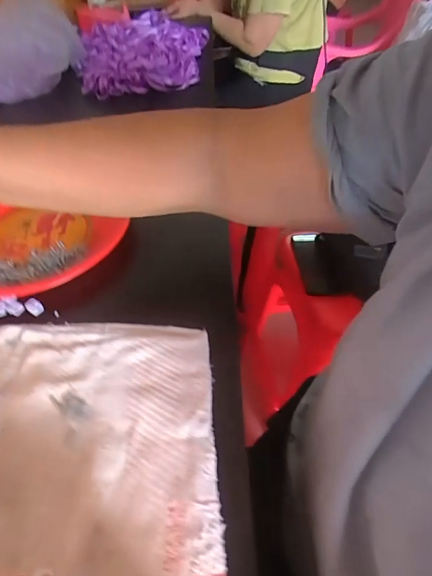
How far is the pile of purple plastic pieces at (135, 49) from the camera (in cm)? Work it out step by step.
Edge pixels: (80, 60), (206, 45)
Real span ≈ 25.6 cm
Apparent span = √((206 − 80)² + (60 − 45)²) = 127 px
Focal length ≈ 370 px
Depth = focal length × real span ÷ apparent span = 370 × 25.6 ÷ 127 = 74.6 cm
